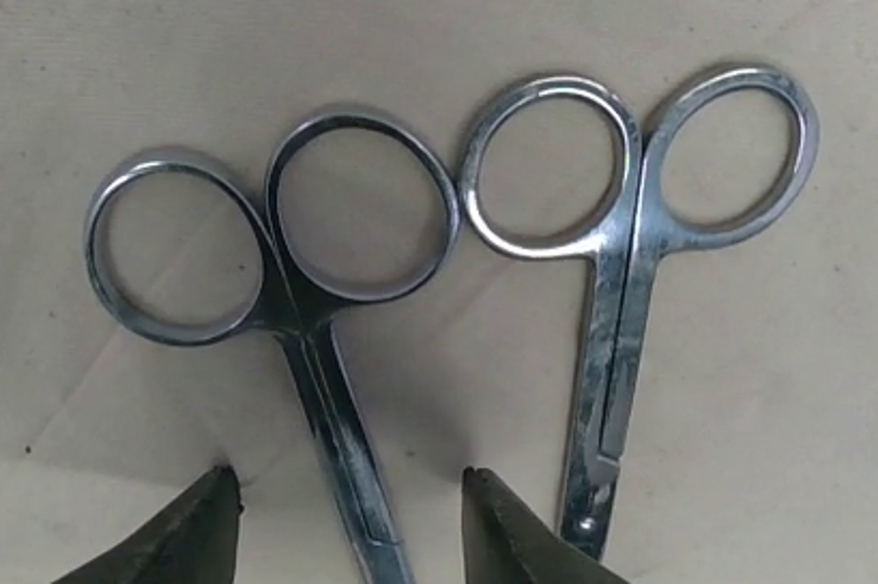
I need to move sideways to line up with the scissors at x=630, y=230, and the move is 4 centimetres to the right.
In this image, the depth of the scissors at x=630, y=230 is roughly 13 centimetres.
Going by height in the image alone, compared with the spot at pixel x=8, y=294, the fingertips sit lower.
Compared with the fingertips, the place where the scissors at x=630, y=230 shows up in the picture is higher.
